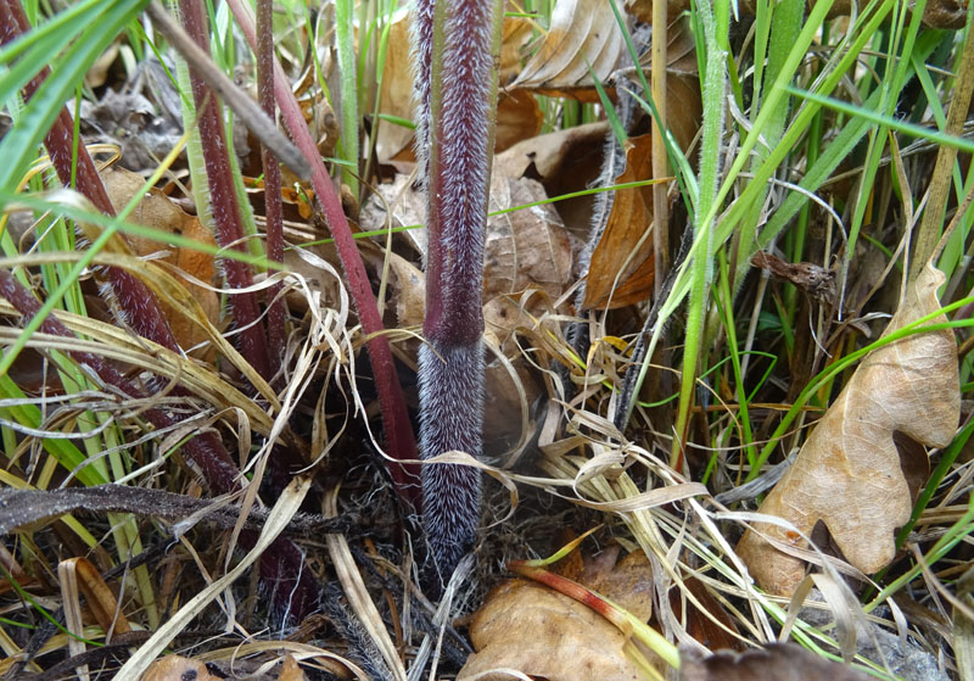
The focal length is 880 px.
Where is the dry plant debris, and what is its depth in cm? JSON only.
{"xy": [865, 450], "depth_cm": 18.5}
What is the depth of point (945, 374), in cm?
17.9
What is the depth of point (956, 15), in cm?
19.6
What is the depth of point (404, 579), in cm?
20.5
